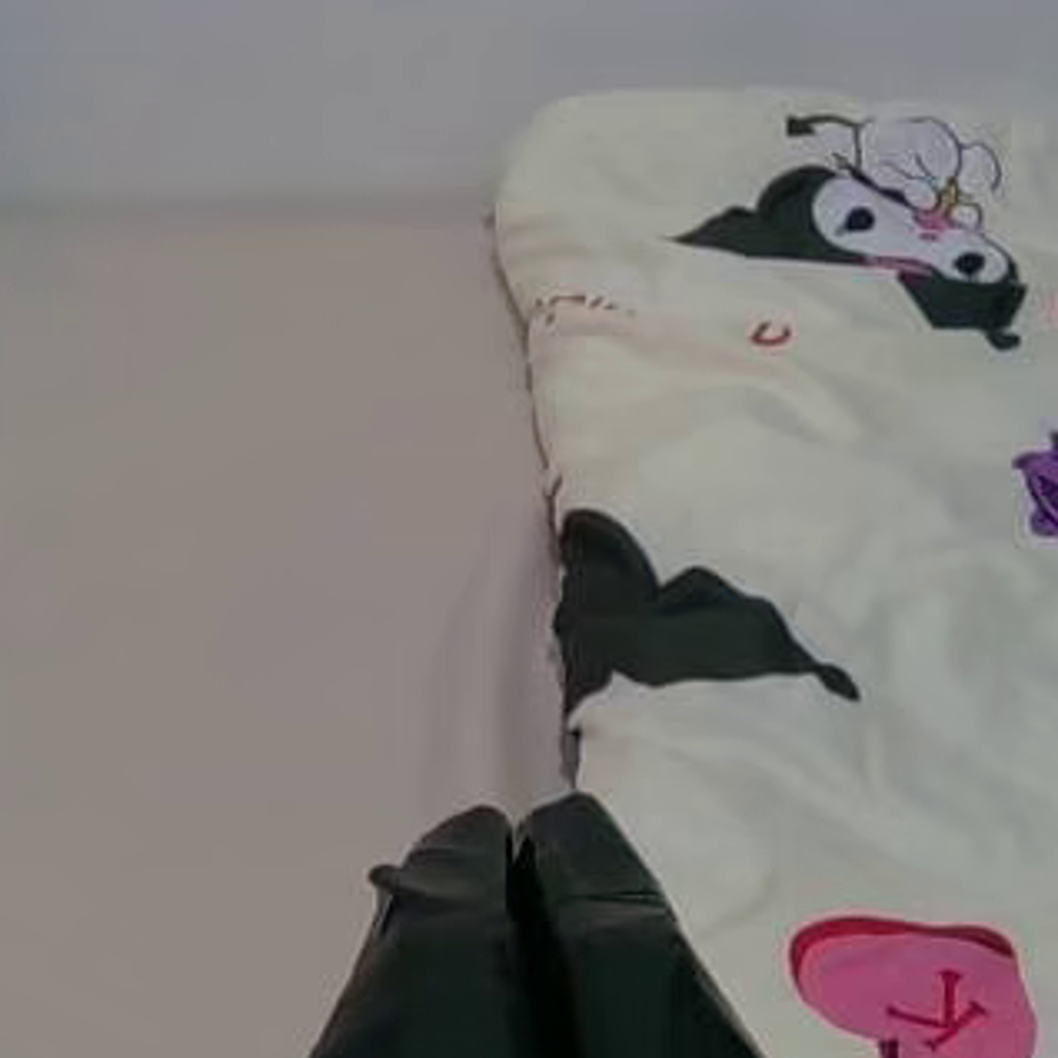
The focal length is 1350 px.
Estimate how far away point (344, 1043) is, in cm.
7.8
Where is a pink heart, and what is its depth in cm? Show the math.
Pixel: (929, 993)
Endpoints: (811, 1005), (1037, 1026)
Span in pixels = √((1037 - 811)² + (1026 - 1005)²) = 227 px
True span ≈ 6.4 cm
Depth = focal length · true span / span in pixels = 1350 · 6.4 / 227 = 38.1 cm
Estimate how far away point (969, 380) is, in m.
0.650
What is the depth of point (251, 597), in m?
0.615
